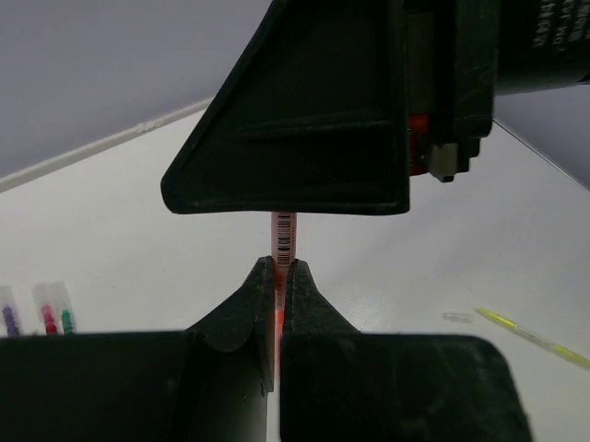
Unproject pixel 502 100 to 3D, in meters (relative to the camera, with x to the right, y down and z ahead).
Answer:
(0.372, -0.228, 0.648)

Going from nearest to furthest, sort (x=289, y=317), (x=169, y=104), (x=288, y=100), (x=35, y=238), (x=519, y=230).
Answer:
1. (x=289, y=317)
2. (x=288, y=100)
3. (x=35, y=238)
4. (x=519, y=230)
5. (x=169, y=104)

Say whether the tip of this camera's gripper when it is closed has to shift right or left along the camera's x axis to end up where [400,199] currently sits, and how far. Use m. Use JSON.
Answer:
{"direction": "right", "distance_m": 0.035}

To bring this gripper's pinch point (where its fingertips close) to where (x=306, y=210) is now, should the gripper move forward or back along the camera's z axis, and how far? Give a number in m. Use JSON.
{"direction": "back", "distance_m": 0.036}

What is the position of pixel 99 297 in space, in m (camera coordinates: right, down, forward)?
(-0.225, 0.081, 0.406)

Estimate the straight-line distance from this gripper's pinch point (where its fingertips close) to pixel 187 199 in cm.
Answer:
4.8

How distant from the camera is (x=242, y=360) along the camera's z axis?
0.044 metres

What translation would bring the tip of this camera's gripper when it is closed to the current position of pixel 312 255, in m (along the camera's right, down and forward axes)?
(0.025, 0.021, 0.310)

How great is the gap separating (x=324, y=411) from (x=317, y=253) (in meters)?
0.433

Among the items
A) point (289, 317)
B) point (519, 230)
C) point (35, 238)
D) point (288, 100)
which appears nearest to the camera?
point (289, 317)

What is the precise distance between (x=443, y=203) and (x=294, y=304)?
0.483 metres

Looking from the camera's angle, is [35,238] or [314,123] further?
[35,238]

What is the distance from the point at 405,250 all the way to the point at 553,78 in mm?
380

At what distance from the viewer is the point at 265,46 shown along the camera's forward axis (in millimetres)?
101

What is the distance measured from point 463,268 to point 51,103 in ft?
1.880

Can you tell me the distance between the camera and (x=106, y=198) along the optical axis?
1.569 feet

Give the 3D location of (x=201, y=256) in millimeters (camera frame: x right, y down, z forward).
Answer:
(-119, 37, 445)

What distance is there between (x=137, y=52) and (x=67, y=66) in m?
0.087

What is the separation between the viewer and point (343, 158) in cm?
11.0

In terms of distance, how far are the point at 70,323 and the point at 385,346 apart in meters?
0.445

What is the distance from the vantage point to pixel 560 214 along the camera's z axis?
53.2cm

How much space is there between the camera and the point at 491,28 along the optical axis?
89 mm

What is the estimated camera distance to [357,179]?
0.361ft

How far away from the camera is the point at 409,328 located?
1.378 ft

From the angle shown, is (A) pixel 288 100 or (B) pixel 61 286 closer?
(A) pixel 288 100

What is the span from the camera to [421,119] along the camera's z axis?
4.44 inches

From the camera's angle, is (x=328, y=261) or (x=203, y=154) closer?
(x=203, y=154)
